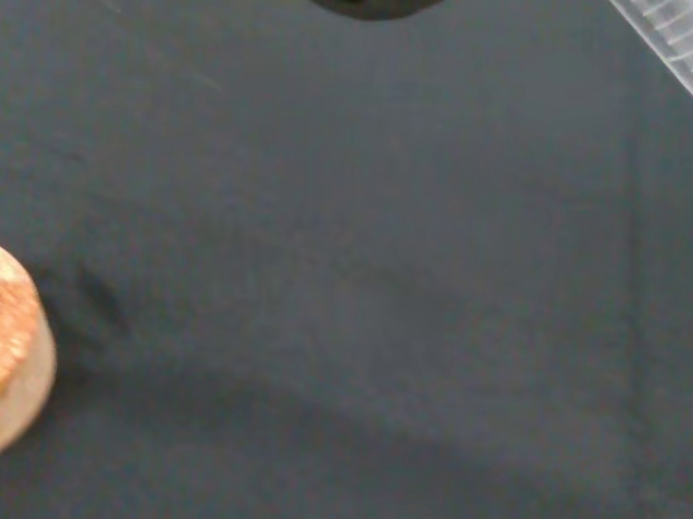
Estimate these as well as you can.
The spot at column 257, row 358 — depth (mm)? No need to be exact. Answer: Approximately 292 millimeters
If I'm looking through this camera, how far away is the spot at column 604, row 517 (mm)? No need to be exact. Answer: Approximately 274 millimeters
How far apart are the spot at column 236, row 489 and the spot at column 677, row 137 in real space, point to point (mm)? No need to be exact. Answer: Approximately 306 millimeters
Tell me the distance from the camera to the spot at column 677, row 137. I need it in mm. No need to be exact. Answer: Approximately 419 millimeters
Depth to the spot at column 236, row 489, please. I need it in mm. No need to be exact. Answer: Approximately 259 millimeters
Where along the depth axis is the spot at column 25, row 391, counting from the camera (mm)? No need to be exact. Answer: Approximately 251 millimeters
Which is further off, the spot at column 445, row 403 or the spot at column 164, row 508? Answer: The spot at column 445, row 403
